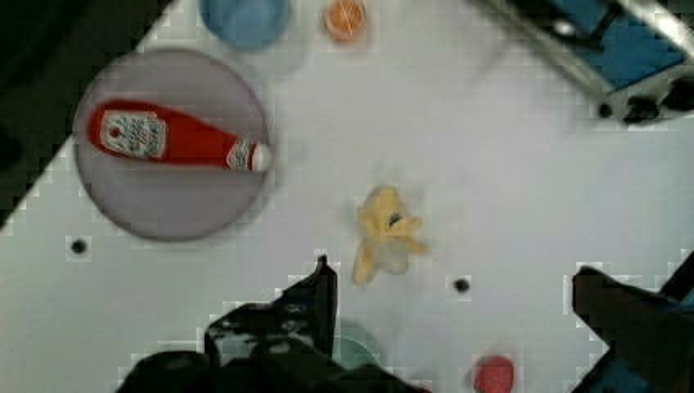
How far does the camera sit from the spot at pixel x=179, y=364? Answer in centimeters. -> Its depth is about 9.6 cm.
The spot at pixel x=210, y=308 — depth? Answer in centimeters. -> The camera is 60.6 cm from the spot at pixel x=210, y=308.
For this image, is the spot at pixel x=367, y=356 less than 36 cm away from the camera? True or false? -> false
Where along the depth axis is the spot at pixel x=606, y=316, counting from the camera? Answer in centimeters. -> Its depth is about 15.2 cm.
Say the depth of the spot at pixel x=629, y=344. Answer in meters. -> I'd say 0.138 m.
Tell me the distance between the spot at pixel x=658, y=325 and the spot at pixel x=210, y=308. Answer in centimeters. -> About 55.2 cm, straight-line.
